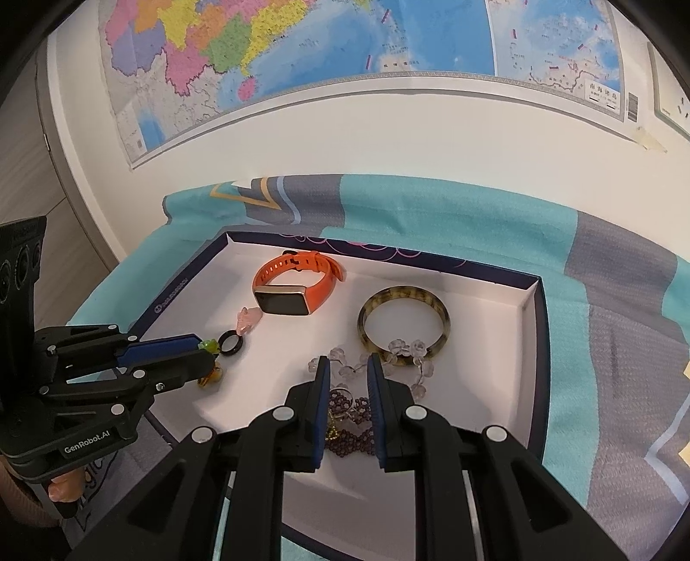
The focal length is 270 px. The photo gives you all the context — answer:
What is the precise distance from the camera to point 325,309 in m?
0.197

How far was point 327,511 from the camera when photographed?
0.338 feet

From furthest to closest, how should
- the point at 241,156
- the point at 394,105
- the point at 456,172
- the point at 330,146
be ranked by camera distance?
the point at 241,156
the point at 330,146
the point at 456,172
the point at 394,105

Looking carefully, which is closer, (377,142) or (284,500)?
(284,500)

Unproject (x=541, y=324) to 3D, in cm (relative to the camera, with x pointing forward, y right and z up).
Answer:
(12.8, 11.8, -1.6)

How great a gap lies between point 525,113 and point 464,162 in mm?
83

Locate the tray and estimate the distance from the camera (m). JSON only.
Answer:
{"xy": [535, 327], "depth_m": 0.136}

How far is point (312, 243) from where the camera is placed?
22.1 centimetres

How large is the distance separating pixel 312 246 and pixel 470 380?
16.2 cm

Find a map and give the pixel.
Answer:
(345, 43)

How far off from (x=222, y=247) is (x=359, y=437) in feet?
0.769

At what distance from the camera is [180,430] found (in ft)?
0.466

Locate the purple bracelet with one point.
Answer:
(349, 431)

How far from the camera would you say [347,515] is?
0.100 metres

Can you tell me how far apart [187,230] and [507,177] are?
1.507 ft

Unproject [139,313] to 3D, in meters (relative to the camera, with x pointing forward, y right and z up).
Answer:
(0.243, -0.246, -0.017)

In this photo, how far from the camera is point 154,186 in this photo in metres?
0.470

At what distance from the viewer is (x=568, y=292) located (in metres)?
0.157

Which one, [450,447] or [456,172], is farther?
[456,172]

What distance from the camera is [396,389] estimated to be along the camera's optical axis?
0.095 meters
